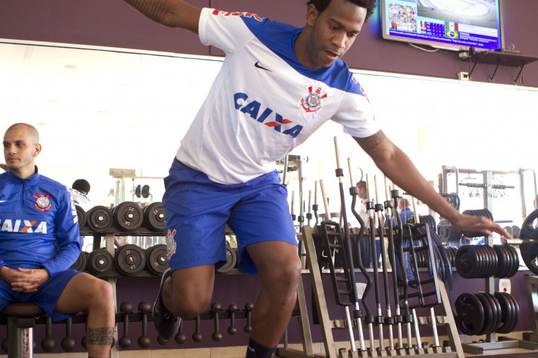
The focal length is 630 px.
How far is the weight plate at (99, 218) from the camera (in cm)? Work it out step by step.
Opposite edges: (86, 219), (112, 219)
Physical size ≈ 15.9 cm
Size in the image = 112 - 86 = 26 px
Depth = focal length * physical size / size in the image = 630 * 15.9 / 26 = 385.3 cm
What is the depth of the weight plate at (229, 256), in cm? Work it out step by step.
Opposite edges: (228, 241), (217, 273)
Physical size ≈ 21.5 cm
Size in the image = sqrt((228 - 217)^2 + (273 - 241)^2) = 34 px
Depth = focal length * physical size / size in the image = 630 * 21.5 / 34 = 398.4 cm
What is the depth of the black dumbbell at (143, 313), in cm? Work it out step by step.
Opposite edges: (144, 301), (144, 348)
Physical size ≈ 26.5 cm
Size in the image = 348 - 301 = 47 px
Depth = focal length * physical size / size in the image = 630 * 26.5 / 47 = 355.2 cm
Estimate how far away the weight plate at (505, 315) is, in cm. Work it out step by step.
Opposite edges: (502, 291), (505, 333)
Physical size ≈ 29.3 cm
Size in the image = sqrt((505 - 502)^2 + (333 - 291)^2) = 42 px
Depth = focal length * physical size / size in the image = 630 * 29.3 / 42 = 439.5 cm
